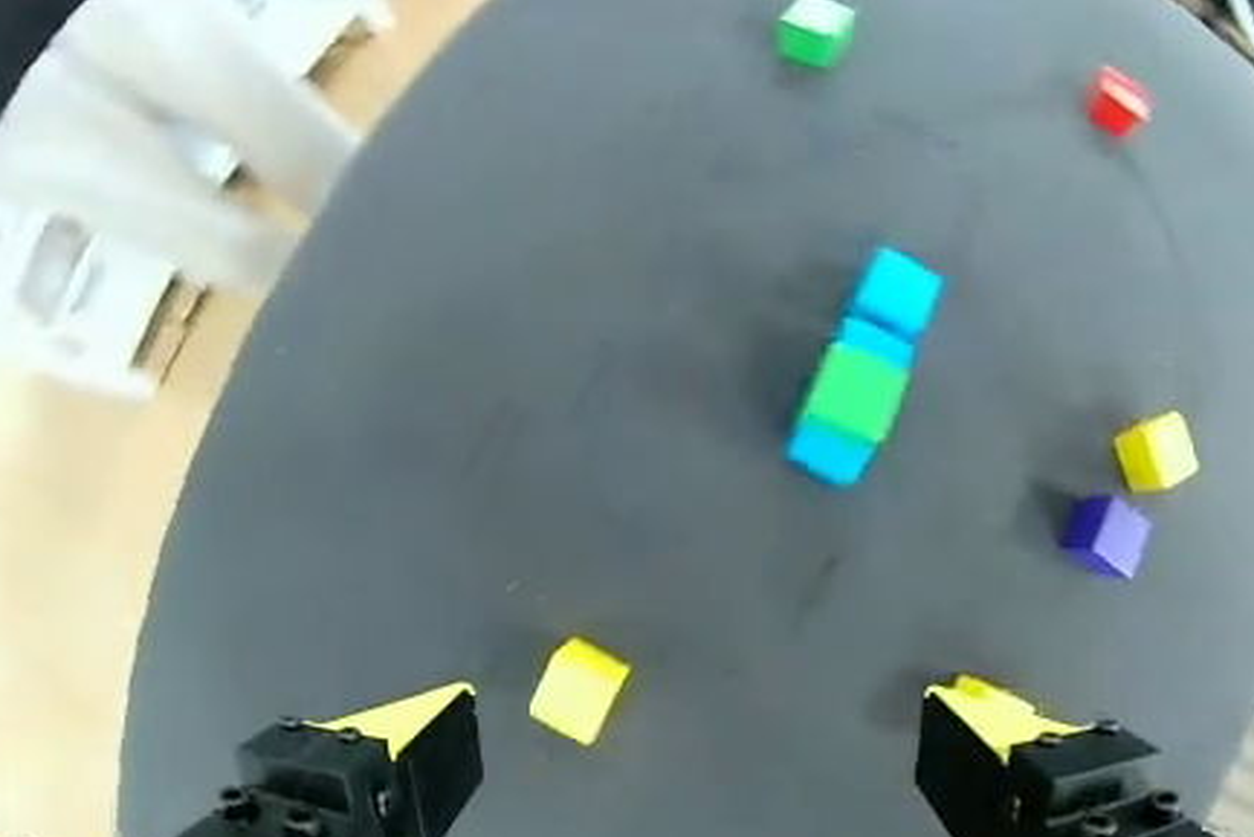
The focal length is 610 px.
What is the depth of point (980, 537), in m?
0.268
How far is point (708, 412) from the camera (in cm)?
27.6
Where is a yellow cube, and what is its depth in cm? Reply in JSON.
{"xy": [583, 679], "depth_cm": 23.9}
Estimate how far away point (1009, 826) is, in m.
0.069
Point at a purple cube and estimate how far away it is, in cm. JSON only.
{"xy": [1110, 531], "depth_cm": 23.7}
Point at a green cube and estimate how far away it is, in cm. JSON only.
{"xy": [815, 27], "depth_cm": 26.5}
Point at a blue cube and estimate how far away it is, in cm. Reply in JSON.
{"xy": [896, 293], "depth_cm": 25.0}
